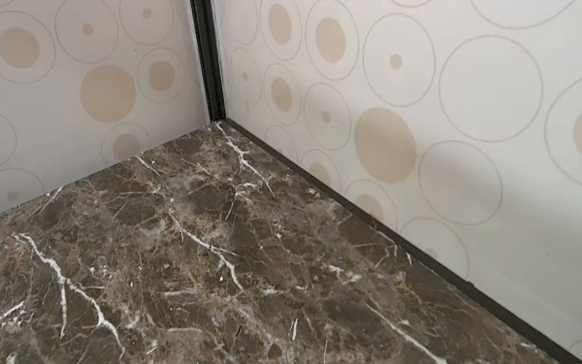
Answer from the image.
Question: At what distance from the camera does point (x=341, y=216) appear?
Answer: I'd estimate 0.581 metres.

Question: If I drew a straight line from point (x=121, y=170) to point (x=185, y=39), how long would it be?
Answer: About 0.284 metres.

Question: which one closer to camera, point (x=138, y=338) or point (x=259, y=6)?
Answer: It looks like point (x=138, y=338) is nearer.

